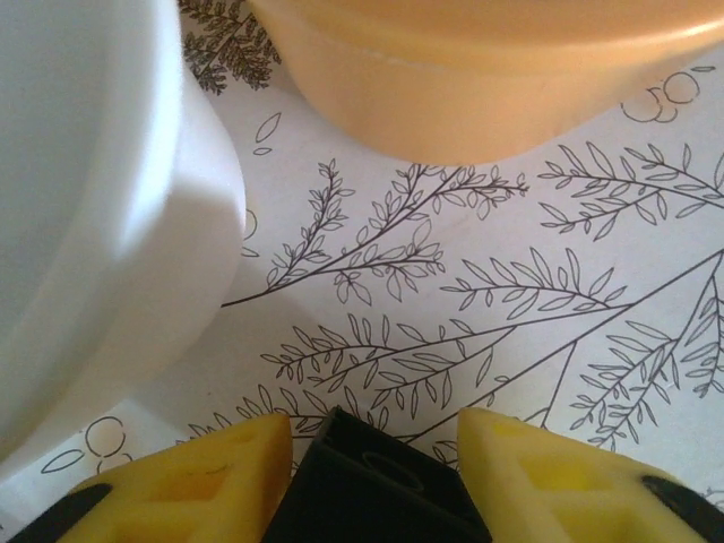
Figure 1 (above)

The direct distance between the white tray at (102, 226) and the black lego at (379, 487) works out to 58 millimetres.
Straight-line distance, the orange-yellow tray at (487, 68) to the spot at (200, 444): 73 millimetres.
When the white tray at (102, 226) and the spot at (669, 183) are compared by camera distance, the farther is the spot at (669, 183).
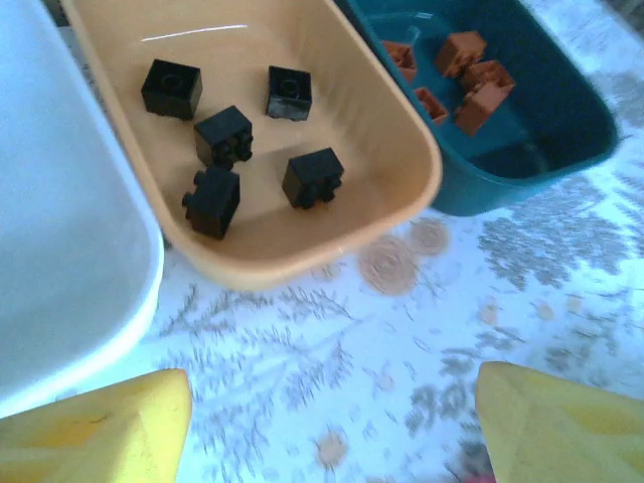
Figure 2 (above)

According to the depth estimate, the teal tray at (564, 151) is 320 millimetres from the camera.
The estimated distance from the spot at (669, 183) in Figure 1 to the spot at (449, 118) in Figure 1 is 68 millimetres.
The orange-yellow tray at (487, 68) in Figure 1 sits 43 millimetres from the camera.
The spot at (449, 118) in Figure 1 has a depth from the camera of 69 millimetres.
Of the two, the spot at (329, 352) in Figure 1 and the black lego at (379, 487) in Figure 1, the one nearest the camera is the black lego at (379, 487) in Figure 1.
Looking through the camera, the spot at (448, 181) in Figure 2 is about 255 millimetres away.
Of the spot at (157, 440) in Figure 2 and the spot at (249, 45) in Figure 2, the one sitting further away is the spot at (249, 45) in Figure 2.
